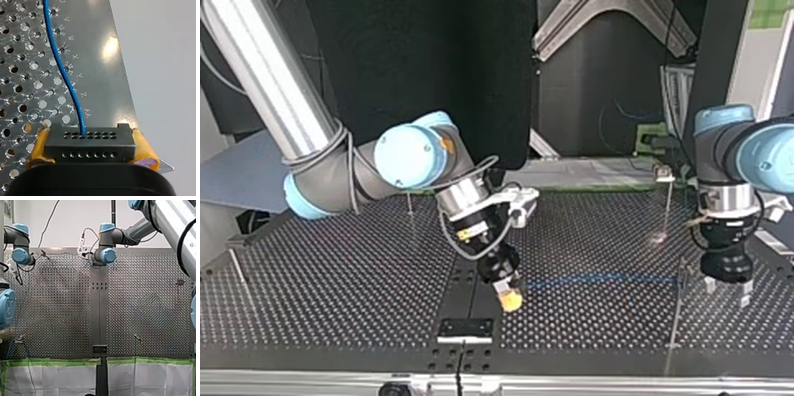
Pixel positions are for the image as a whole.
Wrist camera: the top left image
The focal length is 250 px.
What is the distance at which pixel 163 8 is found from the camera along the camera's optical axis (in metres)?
0.287

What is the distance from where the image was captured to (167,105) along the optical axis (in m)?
0.280

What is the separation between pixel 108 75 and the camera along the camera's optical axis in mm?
258

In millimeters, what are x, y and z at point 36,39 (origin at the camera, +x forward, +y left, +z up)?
(247, 62, 59)

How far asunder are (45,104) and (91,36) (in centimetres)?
8.6

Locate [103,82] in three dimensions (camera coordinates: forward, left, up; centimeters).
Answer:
(25.6, -0.5, 1.6)

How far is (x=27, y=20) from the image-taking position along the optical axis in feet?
0.813

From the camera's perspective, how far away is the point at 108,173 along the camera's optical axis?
0.079 m

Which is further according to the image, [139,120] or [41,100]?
[139,120]

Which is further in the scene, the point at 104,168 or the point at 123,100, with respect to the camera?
the point at 123,100

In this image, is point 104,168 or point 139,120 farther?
point 139,120

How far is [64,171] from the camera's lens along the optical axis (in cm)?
7.8

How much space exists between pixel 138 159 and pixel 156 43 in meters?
0.199

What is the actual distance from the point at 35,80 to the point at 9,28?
0.058 meters

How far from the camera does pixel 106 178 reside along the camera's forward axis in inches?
3.04

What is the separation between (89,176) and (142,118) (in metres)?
0.203

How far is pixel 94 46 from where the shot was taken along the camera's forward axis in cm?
25.8
